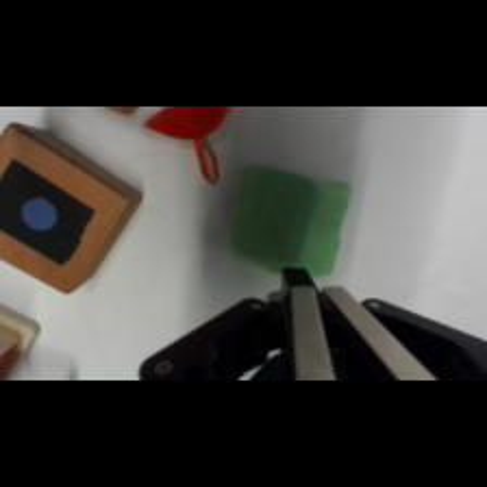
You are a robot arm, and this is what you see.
<question>Give the depth of the green triangle relative to the camera.</question>
<answer>Approx. 7.7 inches</answer>
<question>To pick up the green triangle, how wide is it across?</question>
<answer>Approx. 3.6 inches</answer>
